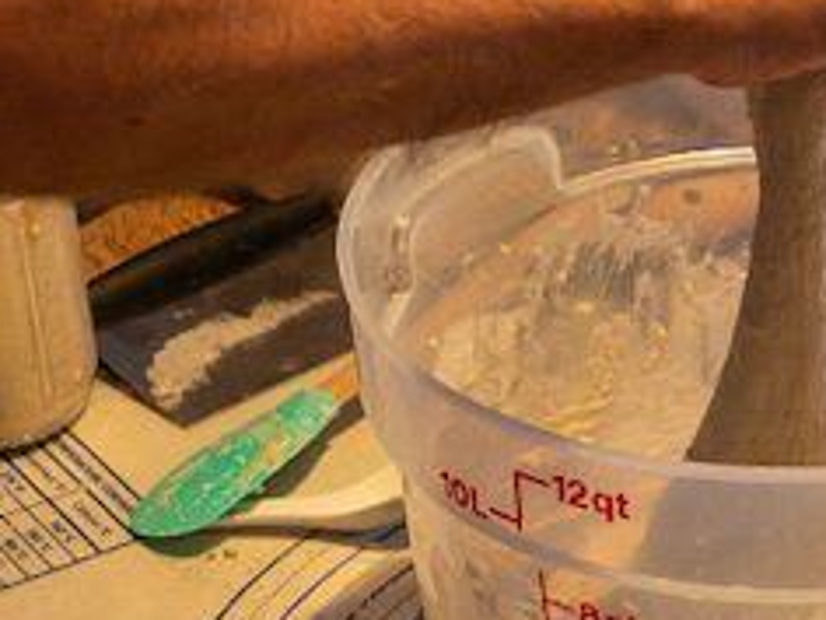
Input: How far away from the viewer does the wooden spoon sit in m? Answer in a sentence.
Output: It's 1.32 meters away.
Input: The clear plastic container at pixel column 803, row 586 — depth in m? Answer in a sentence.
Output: It's 1.22 meters away.
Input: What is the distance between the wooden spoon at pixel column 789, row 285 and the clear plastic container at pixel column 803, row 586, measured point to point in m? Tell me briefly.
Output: Straight line: 0.14 meters.
